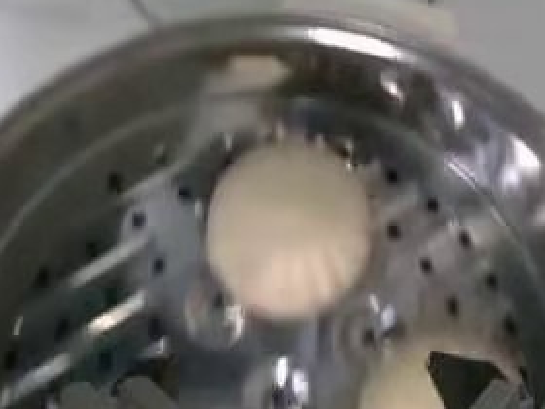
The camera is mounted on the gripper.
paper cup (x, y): Paper cup not found.
